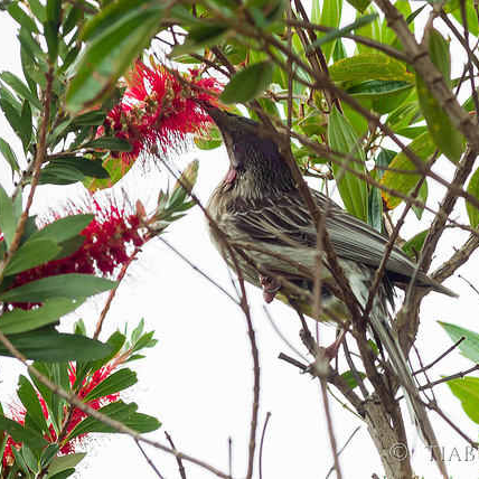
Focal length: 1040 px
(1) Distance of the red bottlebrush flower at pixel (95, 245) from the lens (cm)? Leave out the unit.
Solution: 57.4
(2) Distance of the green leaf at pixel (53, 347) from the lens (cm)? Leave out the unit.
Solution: 54.7
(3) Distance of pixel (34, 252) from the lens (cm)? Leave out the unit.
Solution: 52.5
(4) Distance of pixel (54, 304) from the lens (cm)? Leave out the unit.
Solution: 52.6
